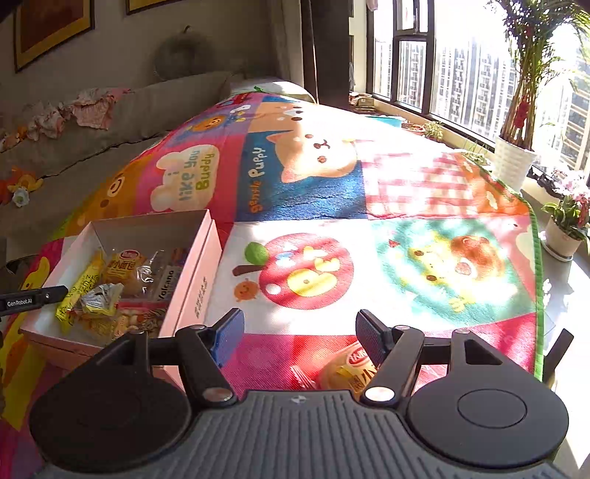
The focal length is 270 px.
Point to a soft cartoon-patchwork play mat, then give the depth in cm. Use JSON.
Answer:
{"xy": [369, 192], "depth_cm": 41.0}

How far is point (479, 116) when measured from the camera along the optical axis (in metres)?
1.881

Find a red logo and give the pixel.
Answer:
[357, 355]

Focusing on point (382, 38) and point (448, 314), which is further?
point (382, 38)

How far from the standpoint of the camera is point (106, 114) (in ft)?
3.387

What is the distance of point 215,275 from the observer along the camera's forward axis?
324 mm

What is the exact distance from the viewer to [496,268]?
303 millimetres

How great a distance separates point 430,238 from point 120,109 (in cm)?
147.1

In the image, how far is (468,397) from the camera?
0.162 ft

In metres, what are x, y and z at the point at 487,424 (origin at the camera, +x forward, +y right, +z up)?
(0.039, 0.040, -0.037)

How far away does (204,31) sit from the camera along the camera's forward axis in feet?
3.531

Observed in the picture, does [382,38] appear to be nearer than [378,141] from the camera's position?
No

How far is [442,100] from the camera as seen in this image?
2.267m

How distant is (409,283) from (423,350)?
23.4 cm

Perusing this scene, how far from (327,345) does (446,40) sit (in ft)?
9.957

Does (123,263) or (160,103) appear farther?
(160,103)

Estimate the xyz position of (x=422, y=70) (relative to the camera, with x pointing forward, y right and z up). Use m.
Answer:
(2.339, 1.352, 1.973)

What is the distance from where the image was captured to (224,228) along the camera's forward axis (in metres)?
0.399

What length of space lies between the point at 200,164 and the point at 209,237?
20.1 centimetres
